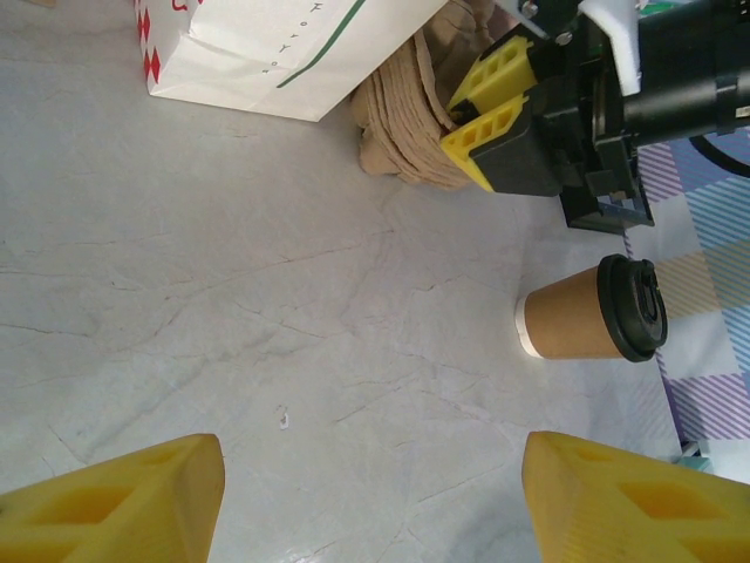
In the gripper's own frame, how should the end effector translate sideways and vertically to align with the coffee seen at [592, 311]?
The gripper should go 6.9 in right and 4.1 in down.
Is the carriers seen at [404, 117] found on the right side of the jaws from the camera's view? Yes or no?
yes
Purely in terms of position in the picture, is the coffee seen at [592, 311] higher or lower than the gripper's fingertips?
In the picture, the coffee seen at [592, 311] appears higher than the gripper's fingertips.
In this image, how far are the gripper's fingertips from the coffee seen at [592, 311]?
Distance is 12.5 in.
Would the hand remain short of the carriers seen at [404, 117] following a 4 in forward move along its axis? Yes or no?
yes
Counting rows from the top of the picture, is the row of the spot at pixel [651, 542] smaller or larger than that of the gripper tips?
The row number is larger for the spot at pixel [651, 542].
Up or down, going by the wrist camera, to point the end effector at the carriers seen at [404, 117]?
Nudge it up.
